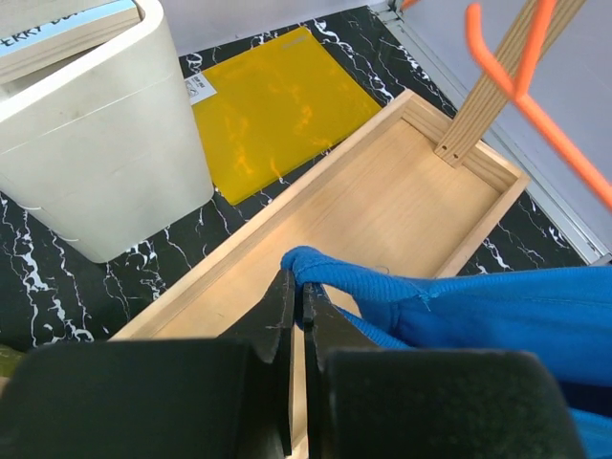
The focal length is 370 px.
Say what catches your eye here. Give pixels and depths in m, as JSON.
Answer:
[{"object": "shallow wooden tray", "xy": [382, 206], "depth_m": 0.558}]

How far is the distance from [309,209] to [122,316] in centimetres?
28.4

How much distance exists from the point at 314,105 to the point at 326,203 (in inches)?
7.62

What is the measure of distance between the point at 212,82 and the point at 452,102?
0.426 metres

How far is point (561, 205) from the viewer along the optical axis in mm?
618

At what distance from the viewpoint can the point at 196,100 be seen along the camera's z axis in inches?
23.60

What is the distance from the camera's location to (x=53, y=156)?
1.043ft

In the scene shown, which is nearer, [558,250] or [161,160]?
[161,160]

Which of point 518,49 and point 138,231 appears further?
point 138,231

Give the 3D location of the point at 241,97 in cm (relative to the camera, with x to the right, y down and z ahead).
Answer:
(-11.1, -22.8, 62.3)

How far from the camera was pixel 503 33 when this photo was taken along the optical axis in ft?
2.056

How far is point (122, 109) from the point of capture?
327 mm

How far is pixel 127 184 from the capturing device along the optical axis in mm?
404

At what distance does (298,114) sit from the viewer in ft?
2.048

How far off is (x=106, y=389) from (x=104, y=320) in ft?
1.644

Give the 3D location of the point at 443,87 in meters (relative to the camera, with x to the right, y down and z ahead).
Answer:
(0.252, -0.270, 0.687)

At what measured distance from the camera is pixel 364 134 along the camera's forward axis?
0.555m

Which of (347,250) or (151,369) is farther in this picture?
(347,250)
